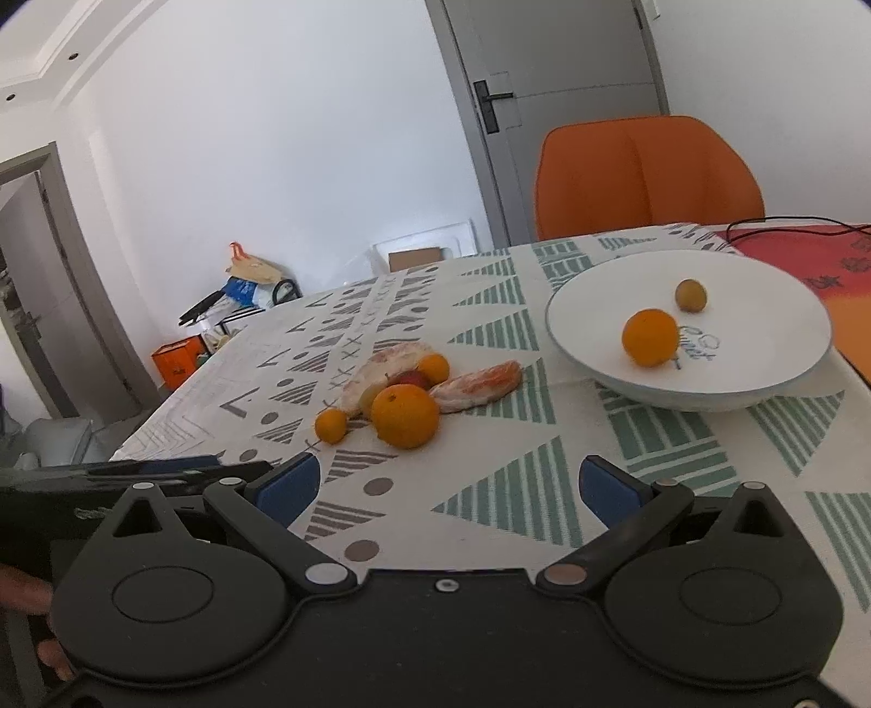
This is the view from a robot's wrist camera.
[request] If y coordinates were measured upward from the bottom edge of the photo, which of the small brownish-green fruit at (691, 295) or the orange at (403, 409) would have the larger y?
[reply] the small brownish-green fruit
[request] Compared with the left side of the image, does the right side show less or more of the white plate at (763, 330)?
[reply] more
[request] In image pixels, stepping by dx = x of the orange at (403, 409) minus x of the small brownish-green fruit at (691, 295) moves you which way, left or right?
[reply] left
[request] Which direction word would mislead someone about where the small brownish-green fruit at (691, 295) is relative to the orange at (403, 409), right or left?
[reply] left
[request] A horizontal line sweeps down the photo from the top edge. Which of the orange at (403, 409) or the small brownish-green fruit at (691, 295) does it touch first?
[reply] the small brownish-green fruit
